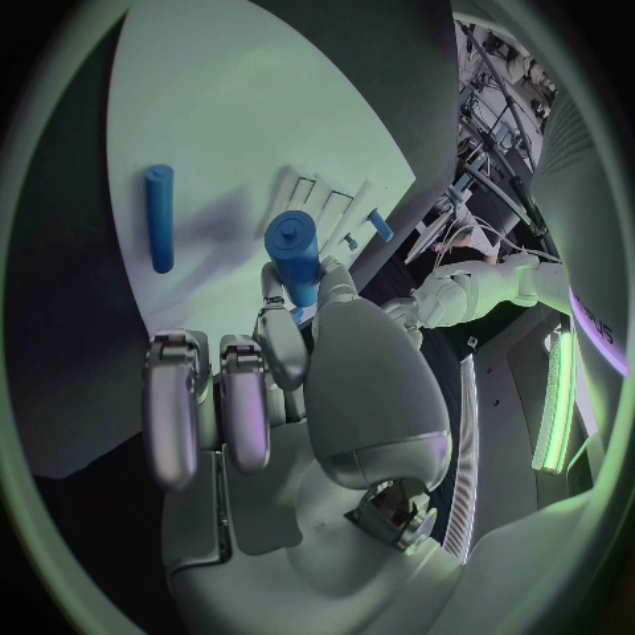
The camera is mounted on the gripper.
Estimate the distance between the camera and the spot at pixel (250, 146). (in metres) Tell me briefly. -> Roughly 0.082 m.
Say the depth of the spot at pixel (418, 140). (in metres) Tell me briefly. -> 0.178 m, roughly.
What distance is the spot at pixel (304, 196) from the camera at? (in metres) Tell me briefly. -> About 0.127 m.
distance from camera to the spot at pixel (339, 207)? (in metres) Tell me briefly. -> Maybe 0.159 m.
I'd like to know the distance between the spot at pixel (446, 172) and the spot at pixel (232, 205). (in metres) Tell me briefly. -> Close to 0.558 m.
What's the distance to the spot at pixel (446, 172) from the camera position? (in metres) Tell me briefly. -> Looks like 0.354 m.
